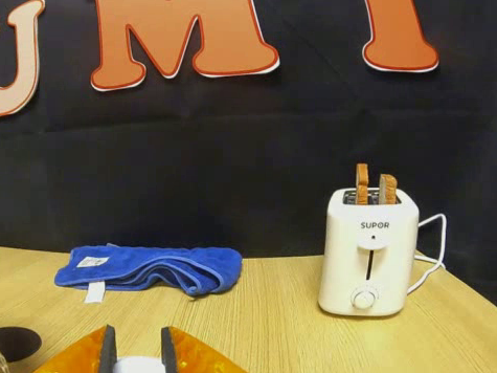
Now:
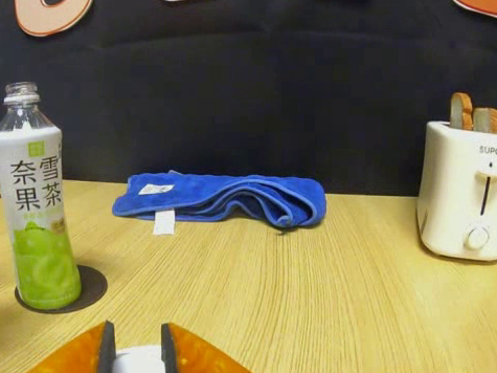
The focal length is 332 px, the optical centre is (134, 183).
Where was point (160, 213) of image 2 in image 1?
[92, 284]
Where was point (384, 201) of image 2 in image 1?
[301, 262]
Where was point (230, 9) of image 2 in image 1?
[154, 98]
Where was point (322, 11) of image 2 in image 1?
[236, 93]
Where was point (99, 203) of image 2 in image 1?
[44, 274]
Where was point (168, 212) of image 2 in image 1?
[99, 283]
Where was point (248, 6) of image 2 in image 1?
[169, 94]
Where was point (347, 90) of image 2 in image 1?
[259, 167]
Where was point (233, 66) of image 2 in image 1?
[156, 151]
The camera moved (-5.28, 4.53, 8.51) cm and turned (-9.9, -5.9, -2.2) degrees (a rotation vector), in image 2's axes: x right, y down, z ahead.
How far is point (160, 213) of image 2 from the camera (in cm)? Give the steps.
Match in image 1: (92, 284)
Lens distortion: too large to triangulate
Estimated depth ≈ 45.8 cm
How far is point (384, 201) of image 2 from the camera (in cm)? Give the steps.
Match in image 1: (301, 262)
Lens distortion: too large to triangulate
Estimated depth ≈ 39.8 cm
